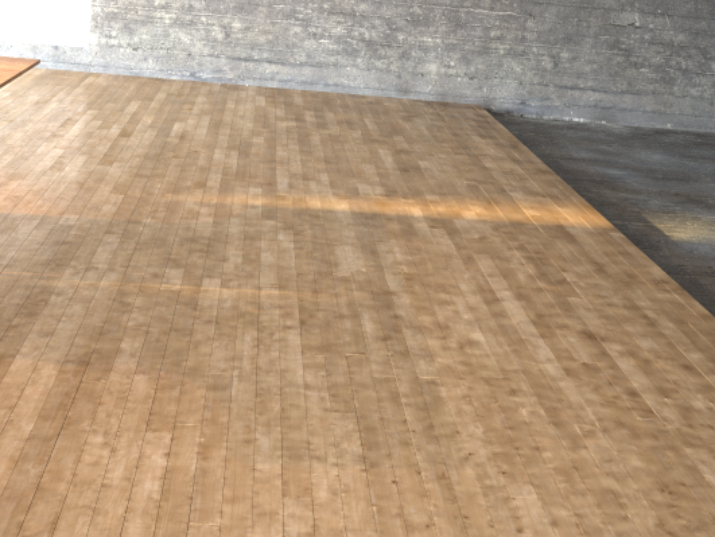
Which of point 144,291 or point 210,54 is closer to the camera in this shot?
point 144,291

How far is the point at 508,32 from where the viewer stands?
1062 cm

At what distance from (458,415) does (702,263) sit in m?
2.88

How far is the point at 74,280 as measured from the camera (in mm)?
4905

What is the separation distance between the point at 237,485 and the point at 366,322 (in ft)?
4.74

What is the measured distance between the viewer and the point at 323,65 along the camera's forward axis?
10.6 meters

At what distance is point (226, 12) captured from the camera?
34.1ft

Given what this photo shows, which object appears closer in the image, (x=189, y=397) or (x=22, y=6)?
(x=189, y=397)

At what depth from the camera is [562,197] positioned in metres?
7.23

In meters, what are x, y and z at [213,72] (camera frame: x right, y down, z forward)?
(-1.28, -1.73, 10.54)

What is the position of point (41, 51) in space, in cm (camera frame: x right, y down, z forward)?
(-274, -188, 1039)

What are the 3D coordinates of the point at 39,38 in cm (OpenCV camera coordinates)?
(-283, -205, 1067)

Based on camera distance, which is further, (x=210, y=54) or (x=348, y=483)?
(x=210, y=54)

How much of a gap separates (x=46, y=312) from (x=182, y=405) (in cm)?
95

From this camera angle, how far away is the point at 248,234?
228 inches

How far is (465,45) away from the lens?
1063 cm

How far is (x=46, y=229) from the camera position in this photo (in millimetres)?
5577

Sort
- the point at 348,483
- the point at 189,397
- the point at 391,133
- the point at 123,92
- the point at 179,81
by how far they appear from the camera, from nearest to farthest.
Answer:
the point at 348,483 → the point at 189,397 → the point at 391,133 → the point at 123,92 → the point at 179,81

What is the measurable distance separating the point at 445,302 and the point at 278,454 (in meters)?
1.64

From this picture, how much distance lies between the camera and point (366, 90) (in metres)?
10.7

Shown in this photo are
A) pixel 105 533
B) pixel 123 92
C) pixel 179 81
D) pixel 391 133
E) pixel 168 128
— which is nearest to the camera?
pixel 105 533

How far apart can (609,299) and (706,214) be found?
2539 millimetres

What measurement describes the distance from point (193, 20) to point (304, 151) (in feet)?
10.1
